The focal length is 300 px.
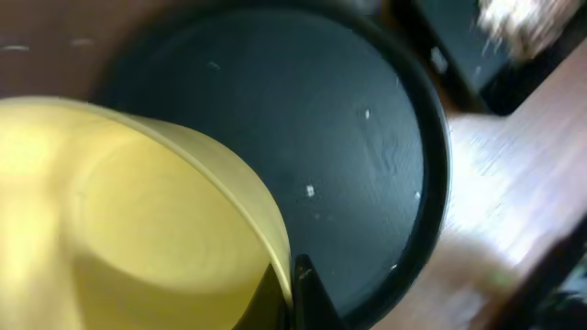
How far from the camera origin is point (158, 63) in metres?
0.259

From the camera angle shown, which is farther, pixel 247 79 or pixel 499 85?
pixel 499 85

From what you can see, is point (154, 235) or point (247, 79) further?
point (247, 79)

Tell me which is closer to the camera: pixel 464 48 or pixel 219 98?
pixel 219 98

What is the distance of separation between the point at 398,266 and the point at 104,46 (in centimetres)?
36.3

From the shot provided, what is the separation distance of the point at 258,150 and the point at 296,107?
5.7cm

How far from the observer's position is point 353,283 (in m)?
0.325

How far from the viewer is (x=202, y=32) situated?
266 millimetres

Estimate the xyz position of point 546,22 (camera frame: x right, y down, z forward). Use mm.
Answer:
(309, -175, 361)

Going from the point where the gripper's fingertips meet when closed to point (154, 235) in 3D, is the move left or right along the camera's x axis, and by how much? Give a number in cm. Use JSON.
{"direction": "left", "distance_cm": 5.7}

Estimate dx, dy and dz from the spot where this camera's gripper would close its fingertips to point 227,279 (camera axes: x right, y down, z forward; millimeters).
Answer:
(-27, 15, 31)

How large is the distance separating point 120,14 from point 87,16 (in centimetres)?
2.5

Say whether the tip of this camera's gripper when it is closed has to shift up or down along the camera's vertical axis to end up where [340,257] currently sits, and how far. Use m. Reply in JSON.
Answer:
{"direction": "down", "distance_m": 0.064}

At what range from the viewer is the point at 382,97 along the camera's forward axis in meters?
0.316

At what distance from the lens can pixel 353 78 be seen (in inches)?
12.04

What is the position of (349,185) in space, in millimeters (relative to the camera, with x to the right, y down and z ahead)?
(59, 21, 315)

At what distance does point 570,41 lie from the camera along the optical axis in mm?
337

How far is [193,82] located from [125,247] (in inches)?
7.14

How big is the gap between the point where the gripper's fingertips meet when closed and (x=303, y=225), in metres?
0.211

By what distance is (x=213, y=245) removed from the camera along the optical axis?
0.124m

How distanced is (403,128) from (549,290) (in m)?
0.297

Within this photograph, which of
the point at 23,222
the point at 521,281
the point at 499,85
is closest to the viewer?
the point at 23,222

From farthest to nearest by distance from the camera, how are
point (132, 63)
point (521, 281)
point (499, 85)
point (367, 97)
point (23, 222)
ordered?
point (521, 281)
point (499, 85)
point (367, 97)
point (132, 63)
point (23, 222)

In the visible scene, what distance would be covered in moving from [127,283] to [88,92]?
19.8cm

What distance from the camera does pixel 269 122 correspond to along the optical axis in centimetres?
28.8

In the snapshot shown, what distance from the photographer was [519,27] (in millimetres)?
352

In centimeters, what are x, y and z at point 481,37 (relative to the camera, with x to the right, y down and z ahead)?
(21.8, -15.0, 34.4)
